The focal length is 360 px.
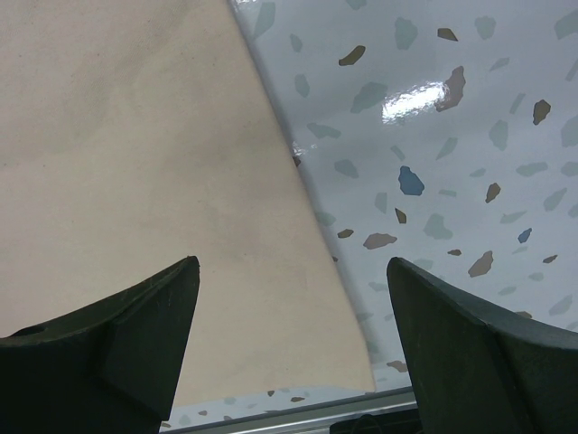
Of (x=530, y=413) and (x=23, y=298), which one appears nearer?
(x=530, y=413)

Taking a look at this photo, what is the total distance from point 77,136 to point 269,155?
111 millimetres

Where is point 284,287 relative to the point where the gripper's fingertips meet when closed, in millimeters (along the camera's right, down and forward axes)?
(-7, 27, 101)

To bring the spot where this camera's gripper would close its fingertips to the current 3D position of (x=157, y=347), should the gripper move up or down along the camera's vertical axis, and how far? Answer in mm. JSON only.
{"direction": "down", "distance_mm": 19}

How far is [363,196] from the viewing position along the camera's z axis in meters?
0.215

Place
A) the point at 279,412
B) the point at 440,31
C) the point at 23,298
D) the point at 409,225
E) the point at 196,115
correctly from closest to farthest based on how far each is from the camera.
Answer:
the point at 440,31
the point at 196,115
the point at 409,225
the point at 23,298
the point at 279,412

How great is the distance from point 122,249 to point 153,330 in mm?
160

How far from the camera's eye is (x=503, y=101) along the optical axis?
0.182 metres

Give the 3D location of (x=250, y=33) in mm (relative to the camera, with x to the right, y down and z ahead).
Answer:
(-22, -92, 173)

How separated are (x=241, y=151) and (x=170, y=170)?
1.78 inches

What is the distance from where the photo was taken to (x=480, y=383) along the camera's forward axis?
2.95 inches

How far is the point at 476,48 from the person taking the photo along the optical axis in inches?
6.71

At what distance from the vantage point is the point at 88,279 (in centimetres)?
25.7

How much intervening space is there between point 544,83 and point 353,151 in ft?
0.329

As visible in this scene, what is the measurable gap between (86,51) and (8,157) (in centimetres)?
8.7

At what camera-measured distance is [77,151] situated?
205mm

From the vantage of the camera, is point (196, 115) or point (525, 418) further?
point (196, 115)

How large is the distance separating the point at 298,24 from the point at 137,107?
95 millimetres

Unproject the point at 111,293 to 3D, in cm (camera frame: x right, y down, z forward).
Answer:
(-13.8, 5.3, 26.3)

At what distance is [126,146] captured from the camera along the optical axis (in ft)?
0.665

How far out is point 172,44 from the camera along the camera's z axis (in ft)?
0.571

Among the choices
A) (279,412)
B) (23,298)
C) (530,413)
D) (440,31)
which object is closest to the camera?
(530,413)

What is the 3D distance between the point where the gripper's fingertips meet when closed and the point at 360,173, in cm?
8.4

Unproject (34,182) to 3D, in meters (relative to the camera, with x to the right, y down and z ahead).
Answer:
(-0.162, -0.025, 0.217)

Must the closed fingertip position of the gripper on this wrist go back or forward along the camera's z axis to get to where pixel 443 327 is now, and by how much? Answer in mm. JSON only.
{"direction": "back", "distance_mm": 56}

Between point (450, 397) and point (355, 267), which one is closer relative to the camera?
point (450, 397)

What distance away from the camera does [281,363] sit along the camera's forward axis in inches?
11.63
